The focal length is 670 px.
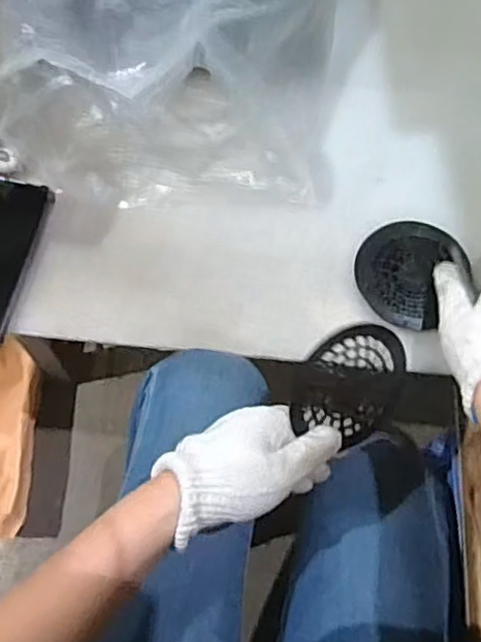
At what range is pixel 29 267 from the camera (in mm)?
621

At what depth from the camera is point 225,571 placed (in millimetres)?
526

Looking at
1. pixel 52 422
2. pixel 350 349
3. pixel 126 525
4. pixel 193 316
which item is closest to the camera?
pixel 126 525

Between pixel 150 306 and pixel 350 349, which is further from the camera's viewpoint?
pixel 150 306

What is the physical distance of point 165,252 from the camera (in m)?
0.625

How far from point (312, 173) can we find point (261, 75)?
11.3 centimetres

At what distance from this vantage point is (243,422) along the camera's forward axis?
0.454 metres

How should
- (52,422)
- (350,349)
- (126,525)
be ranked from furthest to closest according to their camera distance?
(52,422)
(350,349)
(126,525)

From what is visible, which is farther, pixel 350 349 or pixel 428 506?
pixel 428 506

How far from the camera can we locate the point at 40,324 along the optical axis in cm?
59.3

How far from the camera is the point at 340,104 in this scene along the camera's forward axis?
26.14 inches

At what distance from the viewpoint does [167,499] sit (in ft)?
1.354

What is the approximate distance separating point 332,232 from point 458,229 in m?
0.118

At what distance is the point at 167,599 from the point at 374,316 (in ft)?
0.968

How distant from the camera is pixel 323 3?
0.621 m

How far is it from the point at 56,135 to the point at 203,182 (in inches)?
5.95

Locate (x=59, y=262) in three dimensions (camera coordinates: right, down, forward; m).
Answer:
(-0.169, -0.054, 0.621)

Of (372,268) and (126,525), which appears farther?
(372,268)

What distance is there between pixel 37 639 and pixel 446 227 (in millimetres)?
482

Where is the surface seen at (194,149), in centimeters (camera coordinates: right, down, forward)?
(-4.4, -16.6, 64.5)

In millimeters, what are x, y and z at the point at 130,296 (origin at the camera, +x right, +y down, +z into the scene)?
(-101, -22, 610)

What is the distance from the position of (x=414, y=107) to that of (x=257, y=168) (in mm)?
181

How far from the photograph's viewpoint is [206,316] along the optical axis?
606 mm
